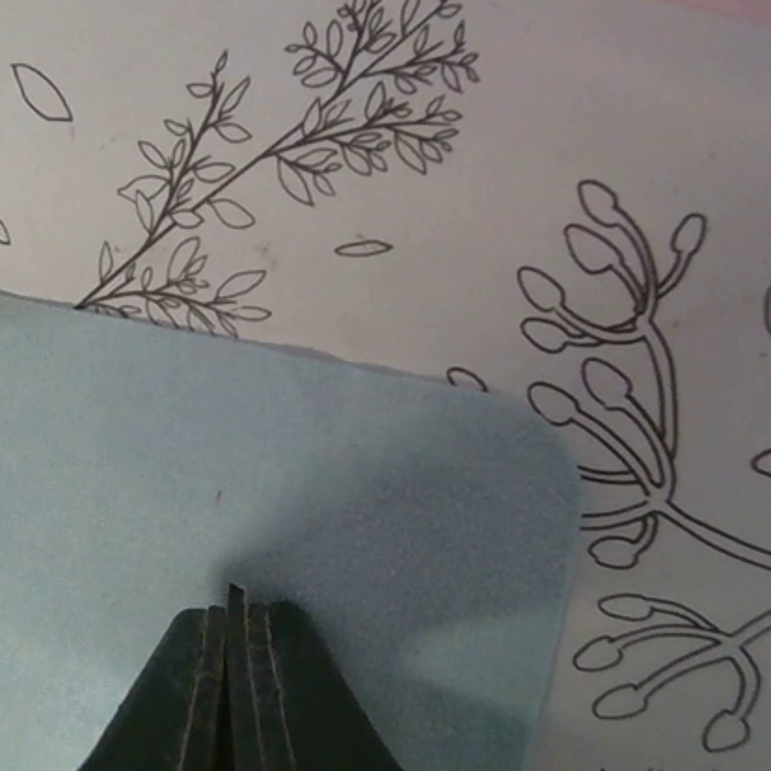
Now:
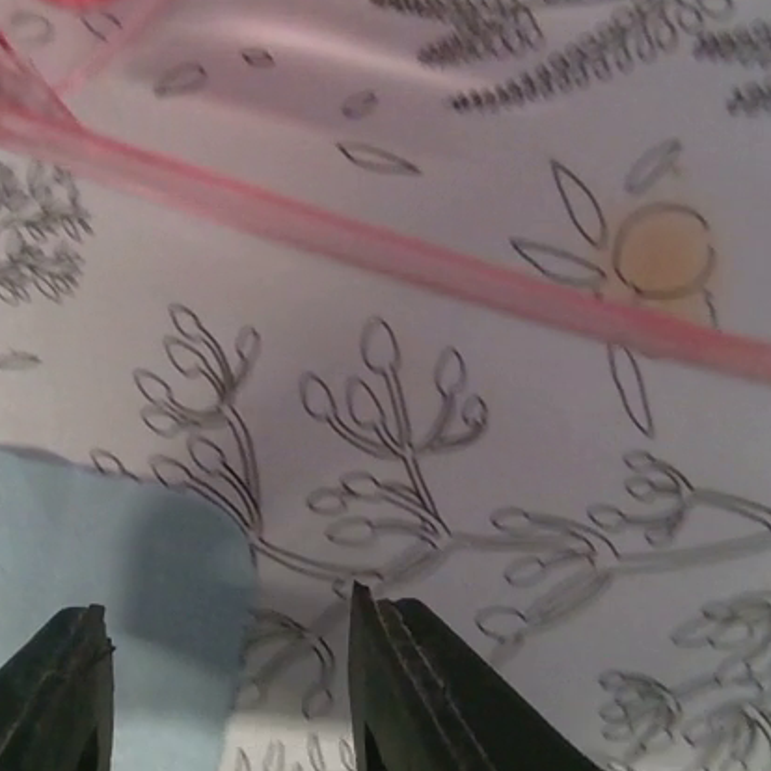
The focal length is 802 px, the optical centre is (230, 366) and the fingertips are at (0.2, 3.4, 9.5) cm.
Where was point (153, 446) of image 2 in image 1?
[533, 366]
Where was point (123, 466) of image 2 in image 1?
[488, 388]
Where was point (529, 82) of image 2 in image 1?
out of view
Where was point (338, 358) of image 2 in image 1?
out of view
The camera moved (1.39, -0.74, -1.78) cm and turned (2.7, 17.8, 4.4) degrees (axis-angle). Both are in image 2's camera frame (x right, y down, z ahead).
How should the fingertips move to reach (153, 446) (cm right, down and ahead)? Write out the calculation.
Match in image 1: (533, 366)
Lens distortion: small
Without the rotation = (533, 366) rotated by (-2.7, -17.8, -4.4) degrees = (271, 390)
Shift in x = 271 - 153 = 118 px
Pixels from centre = 271 - 230 = 41 px
Depth = (focal length · move right - pixels from centre · move ahead) / shift = (802 · 1.39 - 41 · (-1.78)) / 118 = (1114.78 - (-72.98)) / 118 = 1187.76 / 118 = 10.1 cm
Right of the camera = (x - centre x) · depth / focal length = (153 - 230) · 10.1 / 802 = -1.0 cm
Down from the camera = (y - centre y) · depth / focal length = (446 - 366) · 10.1 / 802 = 1.0 cm
From the fingertips = (right, down, depth) - fingertips = (-1.0, 1.0, 10.1) - (0.2, 3.4, 9.5) = (-1.2, -2.4, 0.6) cm
Between the fingers? no
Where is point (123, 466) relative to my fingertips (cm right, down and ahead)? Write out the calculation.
Match in image 1: (488, 388)
Lens distortion: small
Without the rotation = (488, 388) rotated by (-2.7, -17.8, -4.4) degrees = (233, 415)
Shift in x = 233 - 123 = 110 px
Pixels from centre = 233 - 230 = 3 px
Depth = (focal length · move right - pixels from centre · move ahead) / shift = (802 · 1.39 - 3 · (-1.78)) / 110 = (1114.78 - (-5.34)) / 110 = 1120.12 / 110 = 10.2 cm
Right of the camera = (x - centre x) · depth / focal length = (123 - 230) · 10.2 / 802 = -1.4 cm
Down from the camera = (y - centre y) · depth / focal length = (466 - 366) · 10.2 / 802 = 1.3 cm
From the fingertips = (right, down, depth) - fingertips = (-1.4, 1.3, 10.2) - (0.2, 3.4, 9.5) = (-1.6, -2.1, 0.7) cm
Between the fingers? maybe
